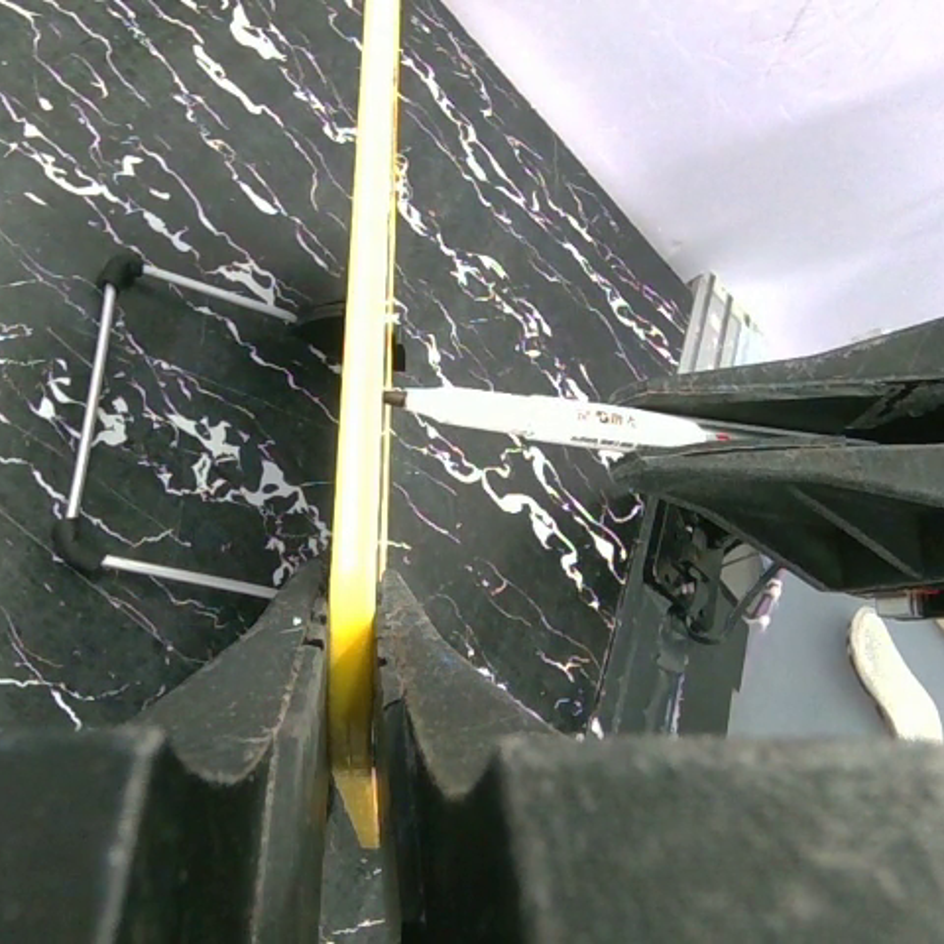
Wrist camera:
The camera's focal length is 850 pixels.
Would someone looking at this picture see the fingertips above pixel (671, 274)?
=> no
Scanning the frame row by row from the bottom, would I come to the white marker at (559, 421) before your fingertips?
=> no
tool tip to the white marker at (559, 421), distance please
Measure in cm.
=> 6.6
